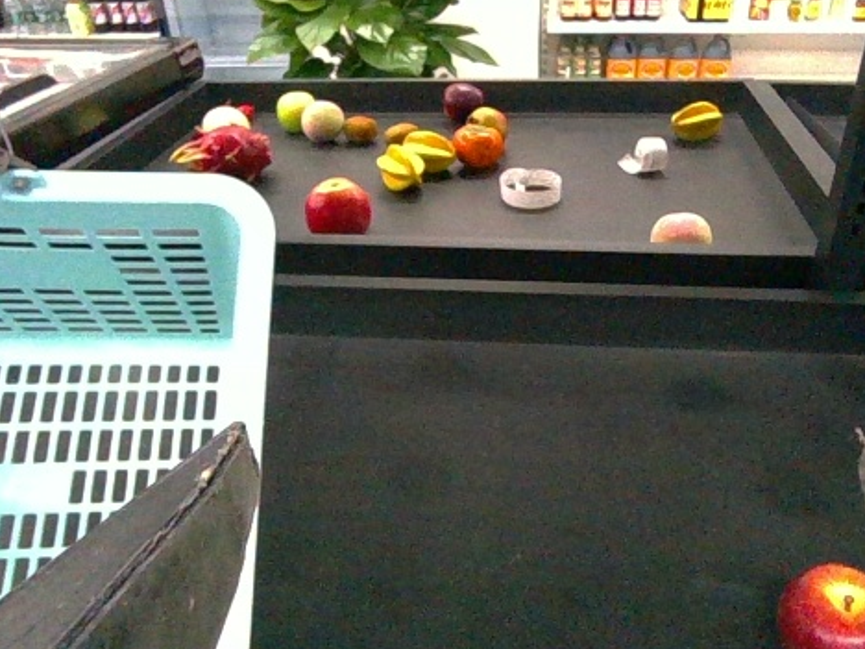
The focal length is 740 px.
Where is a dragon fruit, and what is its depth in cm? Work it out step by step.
Pixel: (233, 150)
Edge pixels: (188, 142), (270, 158)
Apparent span = sqrt((270 - 188)^2 + (158 - 142)^2) = 84 px
Physical span ≈ 13.0 cm
Distance from the camera = focal length * physical span / apparent span = 740 * 13.0 / 84 = 114.5 cm
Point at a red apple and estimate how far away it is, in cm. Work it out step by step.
Pixel: (337, 202)
Edge pixels: (305, 206), (370, 206)
Apparent span = 370 - 305 = 65 px
Physical span ≈ 9.1 cm
Distance from the camera = focal length * physical span / apparent span = 740 * 9.1 / 65 = 103.6 cm
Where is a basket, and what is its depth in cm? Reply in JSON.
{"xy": [82, 313], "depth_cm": 44.0}
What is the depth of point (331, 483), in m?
0.660
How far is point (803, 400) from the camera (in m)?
0.738
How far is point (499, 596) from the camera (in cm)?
56.2
